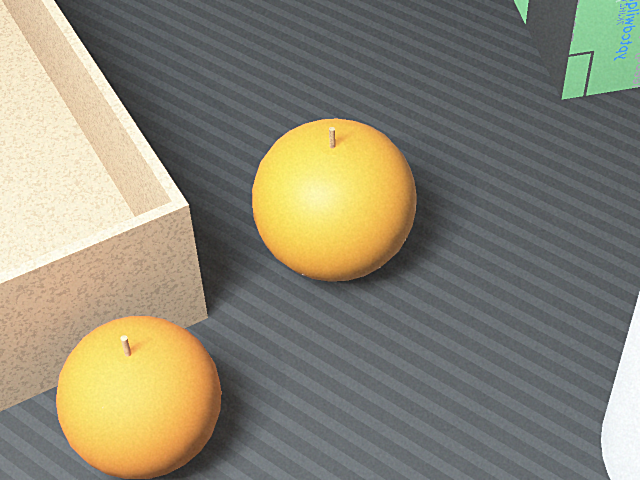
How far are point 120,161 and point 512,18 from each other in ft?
0.796

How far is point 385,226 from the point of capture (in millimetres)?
504

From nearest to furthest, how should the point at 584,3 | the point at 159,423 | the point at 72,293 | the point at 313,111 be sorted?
the point at 159,423 < the point at 72,293 < the point at 584,3 < the point at 313,111

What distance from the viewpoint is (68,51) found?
0.552m

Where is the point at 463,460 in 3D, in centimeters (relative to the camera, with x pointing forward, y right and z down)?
(48.3, 5.8, 8.9)

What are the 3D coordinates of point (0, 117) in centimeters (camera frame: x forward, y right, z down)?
(61.6, -16.4, -6.3)

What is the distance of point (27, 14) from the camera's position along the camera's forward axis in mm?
616

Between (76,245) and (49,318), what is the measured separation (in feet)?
0.119

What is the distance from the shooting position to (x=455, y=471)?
47.9cm

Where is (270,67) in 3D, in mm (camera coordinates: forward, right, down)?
(639, -26, -92)

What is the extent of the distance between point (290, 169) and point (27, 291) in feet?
0.391

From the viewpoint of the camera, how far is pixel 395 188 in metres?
0.506

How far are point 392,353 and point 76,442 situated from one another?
142 mm

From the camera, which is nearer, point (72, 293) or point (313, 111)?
point (72, 293)

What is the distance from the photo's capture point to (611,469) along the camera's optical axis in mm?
472

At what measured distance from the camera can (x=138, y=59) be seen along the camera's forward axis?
64.6 cm

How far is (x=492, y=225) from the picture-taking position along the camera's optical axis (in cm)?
56.3

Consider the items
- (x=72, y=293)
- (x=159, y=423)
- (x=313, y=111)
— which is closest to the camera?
(x=159, y=423)

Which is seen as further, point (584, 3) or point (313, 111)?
point (313, 111)

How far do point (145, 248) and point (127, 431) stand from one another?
78 millimetres

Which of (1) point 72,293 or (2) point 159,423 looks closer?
(2) point 159,423

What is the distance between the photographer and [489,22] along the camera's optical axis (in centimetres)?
65.7

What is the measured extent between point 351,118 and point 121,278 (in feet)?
0.580
